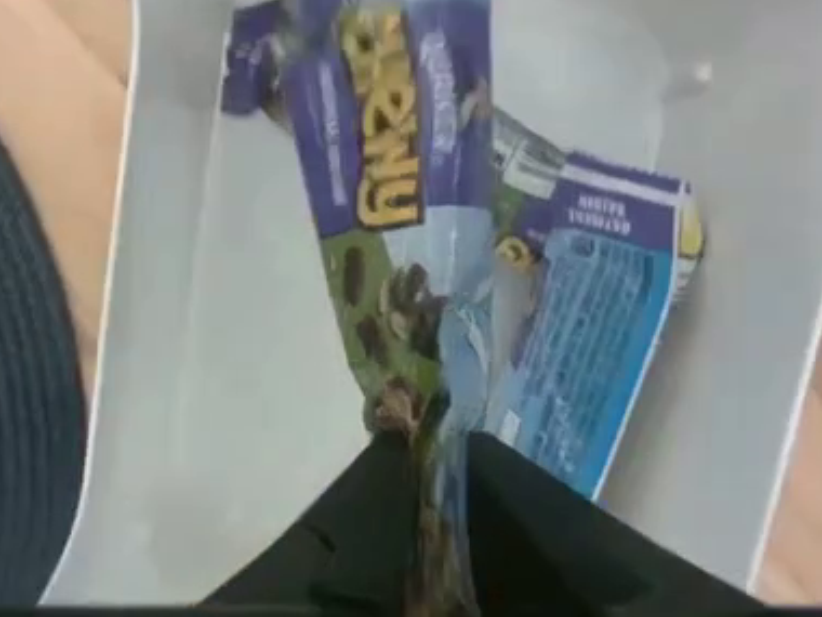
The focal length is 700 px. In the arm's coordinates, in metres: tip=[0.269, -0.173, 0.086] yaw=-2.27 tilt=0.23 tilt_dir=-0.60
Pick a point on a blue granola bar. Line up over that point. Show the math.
Blue granola bar: pixel (399, 163)
Spot straight below the gripper: (411, 359)
Error right in the image ≈ -0.005 m
Error up in the image ≈ 0.045 m
Image right, in the arm's axes = (cos(yaw), sin(yaw)) = (cos(-2.27), sin(-2.27)) = (-0.644, -0.765)
Image up, in the arm's axes = (-sin(yaw), cos(yaw)) = (0.765, -0.644)
Move = error right × image right + error up × image up = -0.005 × (-0.644, -0.765) + 0.045 × (0.765, -0.644) = (0.038, -0.025) m
Goal = tip + move = (0.269, -0.173) + (0.038, -0.025) = (0.307, -0.198) m
Distance to move = √(0.038² + (-0.025)²) = 0.045 m
Lined up before the move (within 0.02 m)? 0.045 ≥ 0.02, so no
